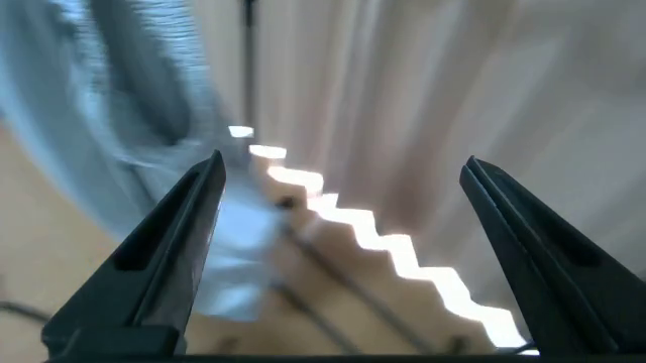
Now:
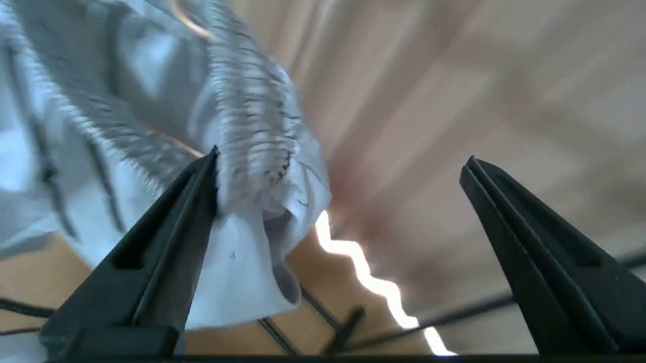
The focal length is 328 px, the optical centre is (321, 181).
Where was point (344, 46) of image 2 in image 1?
[392, 56]
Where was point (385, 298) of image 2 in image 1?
[480, 323]
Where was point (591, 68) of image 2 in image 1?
out of view
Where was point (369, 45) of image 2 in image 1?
[417, 48]
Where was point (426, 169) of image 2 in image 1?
[503, 165]
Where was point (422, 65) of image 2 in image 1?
[476, 53]
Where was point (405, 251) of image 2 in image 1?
[495, 263]
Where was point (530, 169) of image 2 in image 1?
[634, 141]
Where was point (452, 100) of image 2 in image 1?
[518, 82]
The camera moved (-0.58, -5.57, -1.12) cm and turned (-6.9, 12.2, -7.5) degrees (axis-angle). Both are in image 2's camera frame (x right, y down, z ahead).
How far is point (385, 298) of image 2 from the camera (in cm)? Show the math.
Match in image 1: (480, 323)
Lens distortion: small
With the camera's turn undone = (480, 323) rotated by (6.9, -12.2, 7.5) degrees = (381, 283)
Shift in y = 283 - 298 = -15 px
Pixels from centre = 283 - 181 = 102 px
Depth = (focal length · move down - pixels from centre · move ahead) / shift = (328 · (-5.57) - 102 · (-1.12)) / (-15) = (-1826.96 - (-114.24)) / (-15) = -1712.72 / (-15) = 114.2 cm
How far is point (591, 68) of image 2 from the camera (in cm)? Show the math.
Match in image 1: out of view, so can't triangulate
Depth ≈ 51.6 cm
